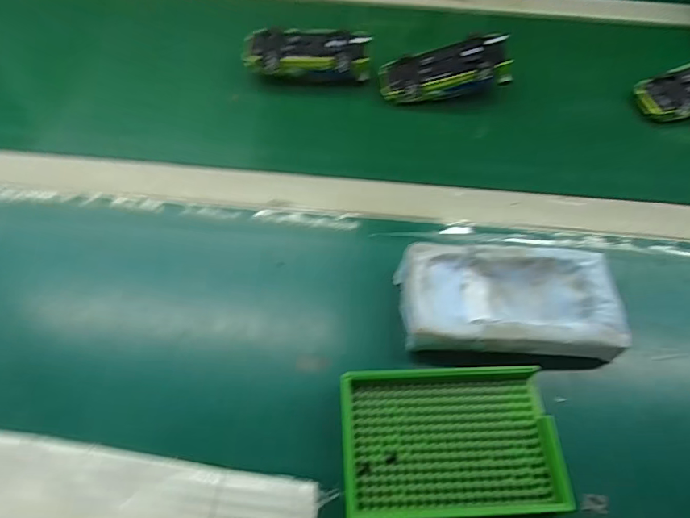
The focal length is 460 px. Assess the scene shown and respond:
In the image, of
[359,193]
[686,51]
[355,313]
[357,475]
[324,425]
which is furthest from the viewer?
[686,51]

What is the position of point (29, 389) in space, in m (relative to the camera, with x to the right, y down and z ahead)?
(-0.226, 0.093, 0.331)

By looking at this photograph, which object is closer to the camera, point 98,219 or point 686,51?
point 98,219

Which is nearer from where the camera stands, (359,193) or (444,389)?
(444,389)

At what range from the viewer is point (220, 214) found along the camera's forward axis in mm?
414

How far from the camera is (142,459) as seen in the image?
0.312 metres

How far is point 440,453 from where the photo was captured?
0.306 metres

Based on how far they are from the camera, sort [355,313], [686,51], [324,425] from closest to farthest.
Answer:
[324,425] → [355,313] → [686,51]

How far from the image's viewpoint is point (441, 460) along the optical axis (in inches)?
11.94

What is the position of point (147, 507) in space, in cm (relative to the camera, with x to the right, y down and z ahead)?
(-12.5, 15.6, 29.1)

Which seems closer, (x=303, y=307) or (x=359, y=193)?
(x=303, y=307)

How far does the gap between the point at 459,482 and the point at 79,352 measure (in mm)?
286

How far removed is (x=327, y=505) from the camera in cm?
30.0

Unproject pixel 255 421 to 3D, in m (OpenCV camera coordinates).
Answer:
(-0.064, 0.116, 0.330)

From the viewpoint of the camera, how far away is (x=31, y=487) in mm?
295

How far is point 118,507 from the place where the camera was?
0.953 feet

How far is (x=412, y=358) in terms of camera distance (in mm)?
353

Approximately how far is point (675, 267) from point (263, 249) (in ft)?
1.137

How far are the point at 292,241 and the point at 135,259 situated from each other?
0.425ft

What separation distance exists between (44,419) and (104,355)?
5.5 centimetres

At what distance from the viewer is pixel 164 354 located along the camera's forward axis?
0.348 meters

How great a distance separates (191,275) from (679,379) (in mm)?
384

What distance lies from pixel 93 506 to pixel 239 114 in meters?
0.389
